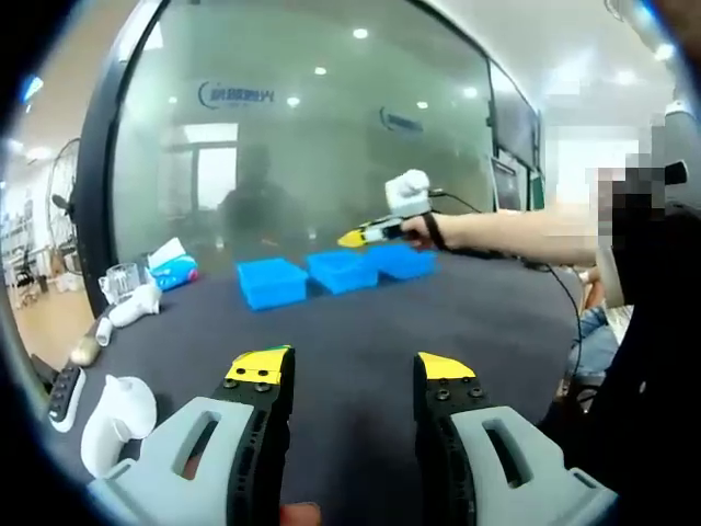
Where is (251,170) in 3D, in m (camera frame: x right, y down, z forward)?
(-0.304, -0.246, 0.584)

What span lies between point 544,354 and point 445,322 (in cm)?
17.3

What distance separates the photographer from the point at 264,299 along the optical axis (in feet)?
1.251

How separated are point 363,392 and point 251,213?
0.575m

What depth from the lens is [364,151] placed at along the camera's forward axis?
0.765 m

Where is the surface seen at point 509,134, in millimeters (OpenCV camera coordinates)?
(601, -483, 679)

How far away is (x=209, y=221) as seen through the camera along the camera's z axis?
55.0cm

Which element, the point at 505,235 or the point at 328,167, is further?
the point at 328,167

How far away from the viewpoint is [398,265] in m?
0.565

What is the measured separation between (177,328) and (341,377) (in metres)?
0.283

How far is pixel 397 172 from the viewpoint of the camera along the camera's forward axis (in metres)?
0.857

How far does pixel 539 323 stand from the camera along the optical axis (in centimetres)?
30.0

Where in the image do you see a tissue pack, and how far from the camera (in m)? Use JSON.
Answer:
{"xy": [175, 269], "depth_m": 0.431}

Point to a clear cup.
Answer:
(123, 279)

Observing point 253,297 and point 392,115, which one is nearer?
point 253,297

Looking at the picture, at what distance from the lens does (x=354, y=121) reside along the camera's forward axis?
0.717 meters

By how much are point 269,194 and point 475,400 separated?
0.682 metres

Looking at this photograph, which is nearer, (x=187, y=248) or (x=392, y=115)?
(x=187, y=248)

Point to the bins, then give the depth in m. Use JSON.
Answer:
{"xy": [334, 272], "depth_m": 0.454}

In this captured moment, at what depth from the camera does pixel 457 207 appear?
1091 mm
